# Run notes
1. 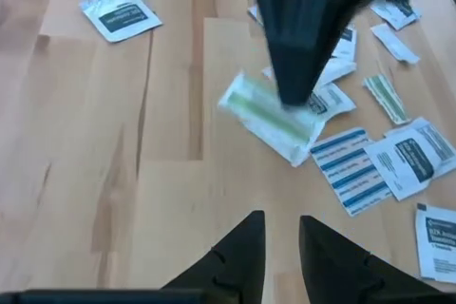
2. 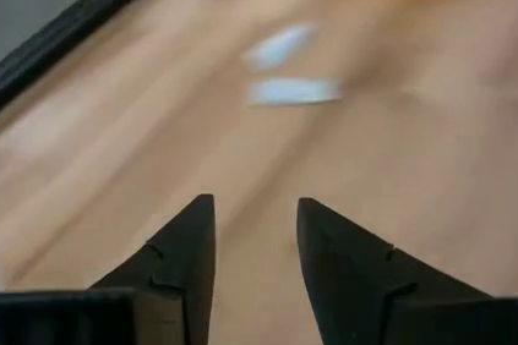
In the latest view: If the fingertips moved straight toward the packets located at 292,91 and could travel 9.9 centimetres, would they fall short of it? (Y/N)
Y.
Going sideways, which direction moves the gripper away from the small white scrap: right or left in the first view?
Left.
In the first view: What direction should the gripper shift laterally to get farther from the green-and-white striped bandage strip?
Left.
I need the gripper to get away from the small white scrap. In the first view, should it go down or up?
Down.
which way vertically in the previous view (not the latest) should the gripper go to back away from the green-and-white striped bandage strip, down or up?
Down.
